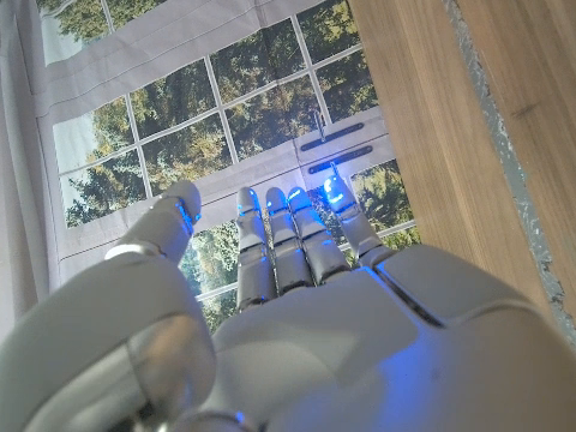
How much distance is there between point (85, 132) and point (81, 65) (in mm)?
156

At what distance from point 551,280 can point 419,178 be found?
0.228 m

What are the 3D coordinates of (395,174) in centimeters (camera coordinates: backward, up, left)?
(-49.9, 7.0, -19.8)

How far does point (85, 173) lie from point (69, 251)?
0.522 feet

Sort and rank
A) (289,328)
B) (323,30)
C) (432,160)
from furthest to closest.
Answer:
(323,30), (432,160), (289,328)

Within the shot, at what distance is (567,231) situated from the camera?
190 millimetres

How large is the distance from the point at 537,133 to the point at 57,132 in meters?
0.837

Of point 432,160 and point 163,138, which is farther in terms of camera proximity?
point 163,138

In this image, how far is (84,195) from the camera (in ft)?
1.923

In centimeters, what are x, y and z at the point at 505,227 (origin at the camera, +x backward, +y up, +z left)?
(-25.1, -1.0, -20.3)

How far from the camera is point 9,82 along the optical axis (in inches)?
25.26

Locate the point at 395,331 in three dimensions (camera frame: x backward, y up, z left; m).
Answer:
(-0.060, -0.024, -0.024)

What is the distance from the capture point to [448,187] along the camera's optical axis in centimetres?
33.7

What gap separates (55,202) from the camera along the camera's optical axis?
1.947 ft

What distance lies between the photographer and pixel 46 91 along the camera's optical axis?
2.102ft

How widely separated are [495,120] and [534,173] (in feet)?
0.173

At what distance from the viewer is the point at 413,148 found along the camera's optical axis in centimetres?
41.1

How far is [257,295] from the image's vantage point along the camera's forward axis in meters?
0.107

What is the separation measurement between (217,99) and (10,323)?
596 mm

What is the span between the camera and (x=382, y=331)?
0.197 ft

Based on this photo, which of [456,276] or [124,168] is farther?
[124,168]

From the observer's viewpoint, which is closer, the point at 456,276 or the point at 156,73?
the point at 456,276

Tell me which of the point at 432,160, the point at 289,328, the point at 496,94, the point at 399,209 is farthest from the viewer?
the point at 399,209
